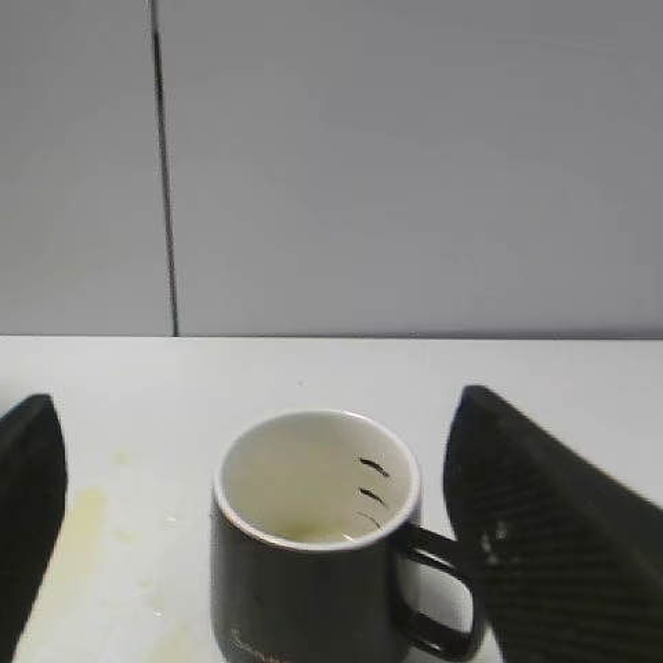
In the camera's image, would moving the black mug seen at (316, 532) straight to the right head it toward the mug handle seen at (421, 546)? yes
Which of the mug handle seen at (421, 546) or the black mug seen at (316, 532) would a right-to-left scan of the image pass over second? the black mug
